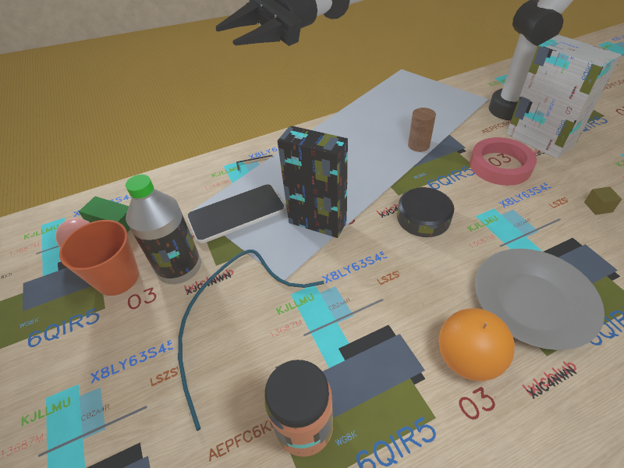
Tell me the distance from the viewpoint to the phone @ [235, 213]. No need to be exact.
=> In camera coordinates, the phone @ [235, 213] has a depth of 27 inches.
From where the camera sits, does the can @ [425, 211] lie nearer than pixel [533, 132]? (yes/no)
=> Yes.
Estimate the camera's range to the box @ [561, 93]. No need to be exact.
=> From where the picture was taken, the box @ [561, 93] is about 27 inches away.
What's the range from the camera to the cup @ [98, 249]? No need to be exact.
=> From the look of it, the cup @ [98, 249] is 24 inches from the camera.
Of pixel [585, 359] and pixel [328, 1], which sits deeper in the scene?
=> In this photo, of pixel [585, 359] and pixel [328, 1], the more distant one is pixel [328, 1].
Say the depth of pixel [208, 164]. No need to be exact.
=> Pixel [208, 164] has a depth from the camera of 31 inches.
